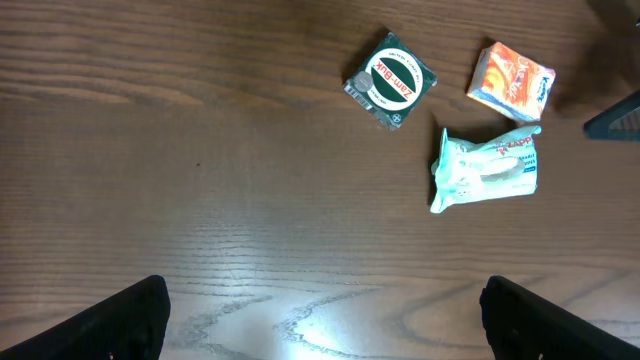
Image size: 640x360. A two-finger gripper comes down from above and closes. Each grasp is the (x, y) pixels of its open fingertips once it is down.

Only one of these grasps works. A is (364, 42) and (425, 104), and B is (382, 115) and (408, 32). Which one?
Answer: A

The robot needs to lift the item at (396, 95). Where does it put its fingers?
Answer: [[354, 55], [416, 114]]

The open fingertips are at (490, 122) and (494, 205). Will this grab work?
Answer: Yes

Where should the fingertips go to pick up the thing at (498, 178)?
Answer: [[479, 125], [481, 208]]

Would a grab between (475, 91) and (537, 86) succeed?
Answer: No

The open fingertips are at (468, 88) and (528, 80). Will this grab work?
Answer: No

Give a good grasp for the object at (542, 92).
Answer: [[474, 118], [512, 44]]

